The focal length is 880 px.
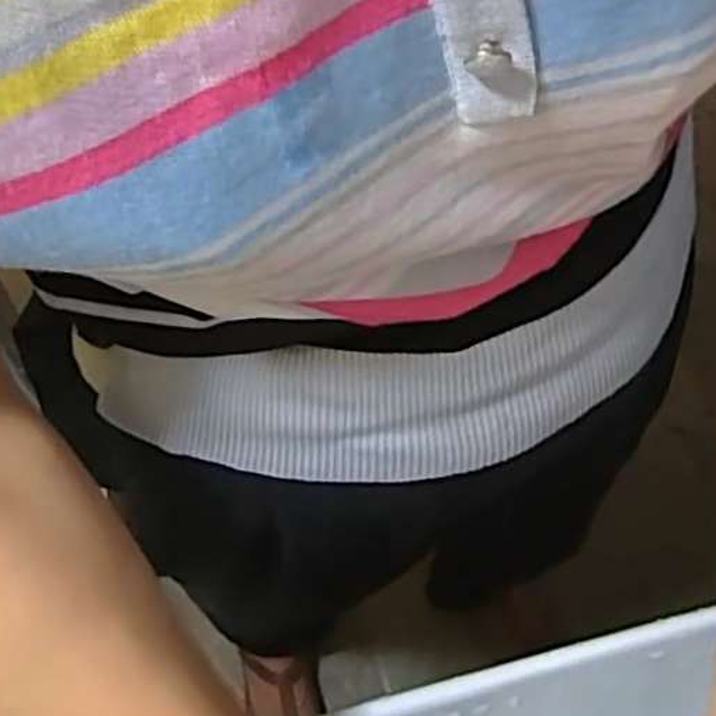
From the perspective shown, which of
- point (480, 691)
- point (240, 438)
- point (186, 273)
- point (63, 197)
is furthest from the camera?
point (480, 691)

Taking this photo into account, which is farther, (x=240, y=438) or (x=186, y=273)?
(x=240, y=438)

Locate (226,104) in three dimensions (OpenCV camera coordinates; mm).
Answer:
(-31, -59, 201)

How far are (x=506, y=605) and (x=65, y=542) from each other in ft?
3.07

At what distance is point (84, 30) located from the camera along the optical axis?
0.18 meters

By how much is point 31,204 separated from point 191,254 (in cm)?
3.9

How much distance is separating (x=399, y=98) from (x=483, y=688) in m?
0.28

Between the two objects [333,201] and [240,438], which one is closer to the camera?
[333,201]

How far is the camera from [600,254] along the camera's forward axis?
1.130 feet

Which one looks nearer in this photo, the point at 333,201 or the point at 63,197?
the point at 63,197

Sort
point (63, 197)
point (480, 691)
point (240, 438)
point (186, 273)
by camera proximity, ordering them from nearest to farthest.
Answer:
point (63, 197) → point (186, 273) → point (240, 438) → point (480, 691)

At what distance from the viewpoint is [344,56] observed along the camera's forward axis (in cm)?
20.6

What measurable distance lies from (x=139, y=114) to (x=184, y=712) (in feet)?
0.60

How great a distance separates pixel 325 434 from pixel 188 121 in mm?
177

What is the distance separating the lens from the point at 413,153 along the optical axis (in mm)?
236

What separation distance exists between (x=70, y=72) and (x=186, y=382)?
0.595ft

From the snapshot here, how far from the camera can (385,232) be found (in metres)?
0.25

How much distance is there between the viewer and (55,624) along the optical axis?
265 mm

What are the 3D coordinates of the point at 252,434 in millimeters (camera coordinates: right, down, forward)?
(-43, 30, 358)

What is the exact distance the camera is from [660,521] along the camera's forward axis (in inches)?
43.54

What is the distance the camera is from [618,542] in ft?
3.67

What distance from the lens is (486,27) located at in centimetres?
20.8

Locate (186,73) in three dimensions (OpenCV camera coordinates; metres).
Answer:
(-0.039, -0.064, 0.194)
